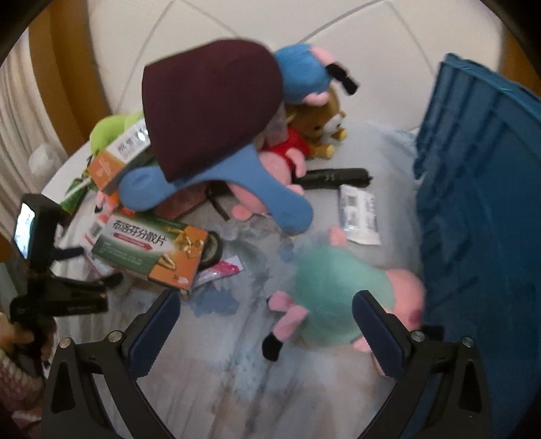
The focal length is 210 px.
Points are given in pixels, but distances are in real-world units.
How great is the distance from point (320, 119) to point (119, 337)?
0.370 m

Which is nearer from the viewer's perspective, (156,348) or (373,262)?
(156,348)

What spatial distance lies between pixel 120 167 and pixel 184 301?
0.186 m

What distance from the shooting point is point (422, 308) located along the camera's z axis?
0.167m

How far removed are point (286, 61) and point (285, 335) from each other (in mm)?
304

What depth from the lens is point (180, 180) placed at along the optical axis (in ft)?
0.771

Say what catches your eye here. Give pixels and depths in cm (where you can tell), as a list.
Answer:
- big blue crate [480,216]
- brown bear [320,127]: 32.5 cm
- black tube [335,177]: 34.3 cm
- pink packet [221,270]: 26.8 cm
- white sachet [360,213]: 30.3 cm
- red-and-pink toy [287,149]: 30.5 cm

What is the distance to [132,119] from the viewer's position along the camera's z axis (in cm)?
37.8

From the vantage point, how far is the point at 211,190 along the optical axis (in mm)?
335

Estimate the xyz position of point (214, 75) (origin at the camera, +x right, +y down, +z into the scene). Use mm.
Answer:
(-61, -181, 190)

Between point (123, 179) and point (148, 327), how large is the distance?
0.211m

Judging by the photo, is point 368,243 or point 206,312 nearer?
point 206,312

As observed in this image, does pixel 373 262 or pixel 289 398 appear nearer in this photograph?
pixel 289 398

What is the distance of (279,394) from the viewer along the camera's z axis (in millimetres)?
180

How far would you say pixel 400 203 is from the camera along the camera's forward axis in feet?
1.123

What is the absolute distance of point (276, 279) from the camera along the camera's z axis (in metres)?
0.265

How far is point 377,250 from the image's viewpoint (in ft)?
0.937

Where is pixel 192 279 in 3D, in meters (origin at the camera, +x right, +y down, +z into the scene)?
(-0.086, 0.058, 0.229)
